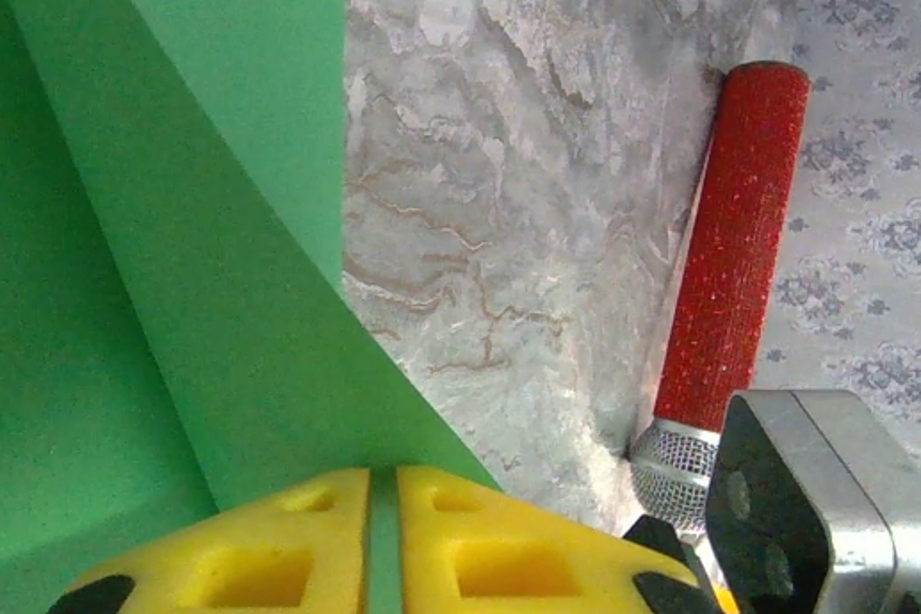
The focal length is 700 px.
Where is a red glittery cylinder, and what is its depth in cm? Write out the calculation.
Position in the image: (727, 278)
Opposite edges: (696, 425), (772, 63)
Span in pixels = √((772 − 696)² + (425 − 63)²) = 370 px
Actual span ≈ 18.1 cm
Depth = focal length × actual span ÷ span in pixels = 700 × 18.1 ÷ 370 = 34.2 cm
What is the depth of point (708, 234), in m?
0.342
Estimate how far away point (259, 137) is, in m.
0.127
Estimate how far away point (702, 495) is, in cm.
30.7
